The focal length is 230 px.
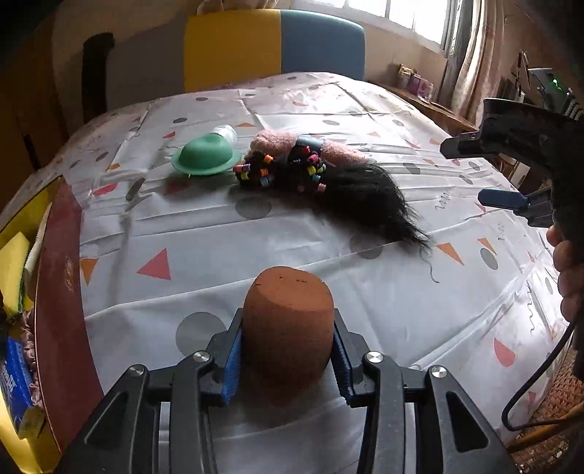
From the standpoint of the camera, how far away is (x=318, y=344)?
86mm

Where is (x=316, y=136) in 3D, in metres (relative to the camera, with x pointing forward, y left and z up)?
(0.301, -0.044, 0.176)

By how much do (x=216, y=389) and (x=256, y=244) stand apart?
0.114 meters

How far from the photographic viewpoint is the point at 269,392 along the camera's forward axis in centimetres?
10.1

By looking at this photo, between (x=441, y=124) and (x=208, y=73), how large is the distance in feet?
3.357

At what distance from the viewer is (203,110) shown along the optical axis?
38.6cm

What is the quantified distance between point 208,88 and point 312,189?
81.0 cm

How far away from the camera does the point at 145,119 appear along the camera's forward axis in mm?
355

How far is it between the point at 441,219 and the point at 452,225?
1.6 centimetres

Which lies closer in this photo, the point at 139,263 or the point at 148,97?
the point at 139,263

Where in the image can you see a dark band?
[311,145]

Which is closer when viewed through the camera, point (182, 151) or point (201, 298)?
point (201, 298)

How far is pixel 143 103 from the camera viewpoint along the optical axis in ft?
1.557

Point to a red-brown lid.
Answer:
(54,291)

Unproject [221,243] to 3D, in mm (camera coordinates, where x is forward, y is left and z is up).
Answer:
(161, 48, 9)

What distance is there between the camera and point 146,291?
0.128m

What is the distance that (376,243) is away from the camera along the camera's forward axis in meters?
0.176

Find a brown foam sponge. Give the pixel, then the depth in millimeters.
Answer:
[288, 325], 85 millimeters

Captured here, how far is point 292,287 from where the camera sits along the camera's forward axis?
98mm

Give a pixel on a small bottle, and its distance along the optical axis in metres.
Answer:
(227, 133), 0.219 metres

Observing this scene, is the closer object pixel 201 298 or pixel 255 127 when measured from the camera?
pixel 201 298
